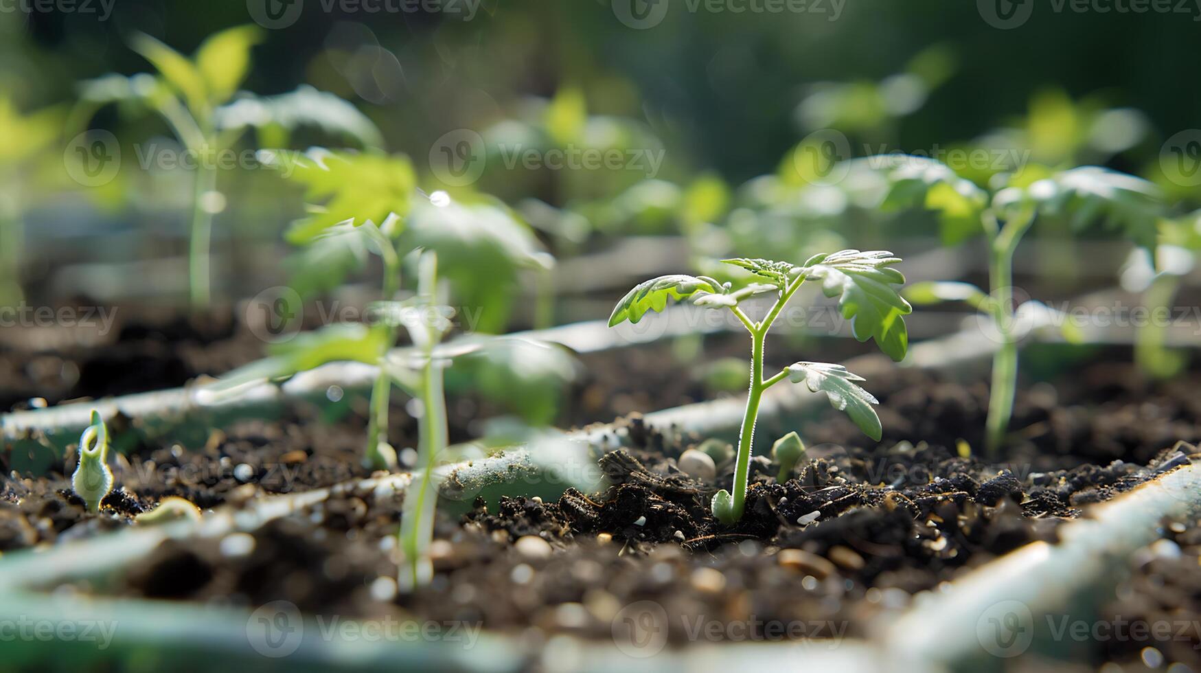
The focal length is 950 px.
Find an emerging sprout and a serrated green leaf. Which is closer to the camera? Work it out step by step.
Emerging sprout: pixel (784, 281), depth ≈ 20.6 cm
Serrated green leaf: pixel (312, 354), depth ≈ 16.4 cm
Compare the depths: 16.4 < 20.6
Closer to the camera: serrated green leaf
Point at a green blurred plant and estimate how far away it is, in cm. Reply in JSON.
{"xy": [215, 119], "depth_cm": 35.3}
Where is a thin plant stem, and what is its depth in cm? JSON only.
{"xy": [200, 238], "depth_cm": 37.2}
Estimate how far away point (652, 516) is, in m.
0.220
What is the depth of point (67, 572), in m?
0.168
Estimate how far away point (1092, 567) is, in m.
0.175
